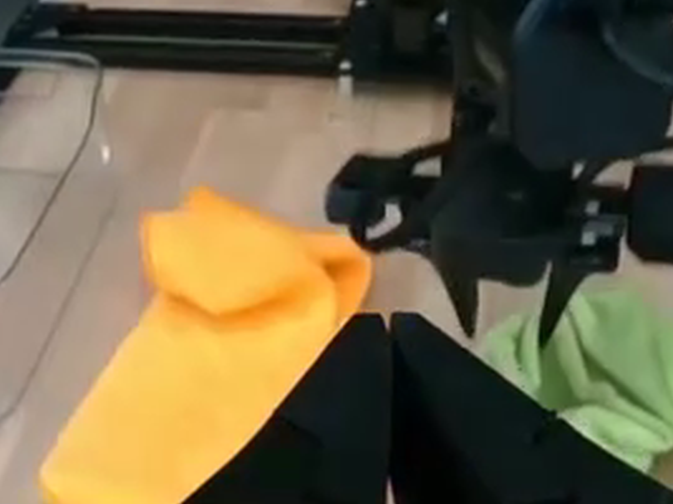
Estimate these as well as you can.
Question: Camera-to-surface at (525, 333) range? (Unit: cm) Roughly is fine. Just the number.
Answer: 50

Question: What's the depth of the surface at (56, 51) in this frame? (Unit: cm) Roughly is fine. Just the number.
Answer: 75

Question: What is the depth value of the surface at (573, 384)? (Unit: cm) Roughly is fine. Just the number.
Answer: 46

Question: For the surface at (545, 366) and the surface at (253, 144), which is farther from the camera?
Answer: surface at (253, 144)

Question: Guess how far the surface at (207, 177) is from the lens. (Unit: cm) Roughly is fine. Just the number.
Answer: 64

